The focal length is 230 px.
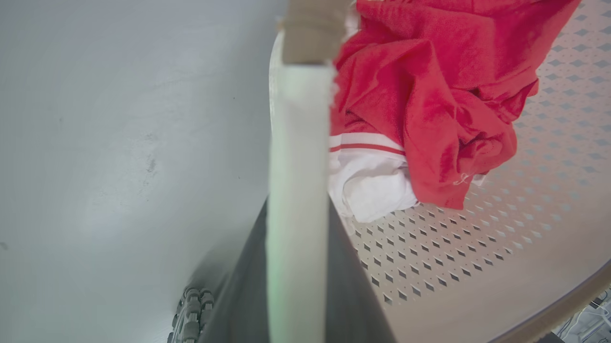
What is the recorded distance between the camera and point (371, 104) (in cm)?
18.9
